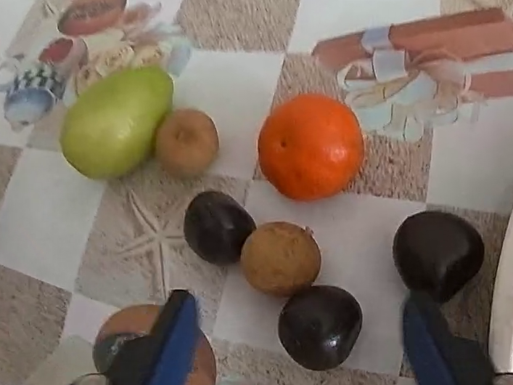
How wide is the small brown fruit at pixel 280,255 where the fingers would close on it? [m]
0.025
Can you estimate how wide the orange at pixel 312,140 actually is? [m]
0.035
